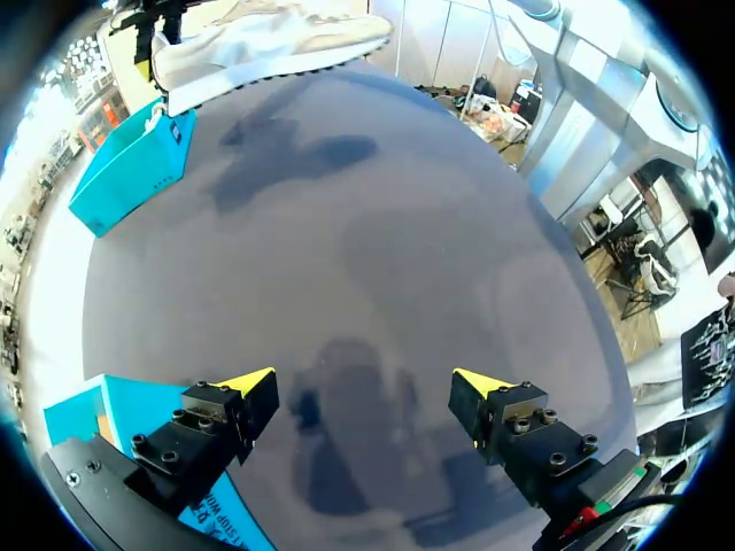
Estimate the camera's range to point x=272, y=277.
By my estimate, point x=272, y=277 is 11.2 inches from the camera.
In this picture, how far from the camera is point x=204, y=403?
The distance between the lens and point x=204, y=403 is 2.4 inches.
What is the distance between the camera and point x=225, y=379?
Point x=225, y=379 is at a depth of 9.1 inches.
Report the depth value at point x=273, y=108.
Point x=273, y=108 sits 18.4 inches from the camera.
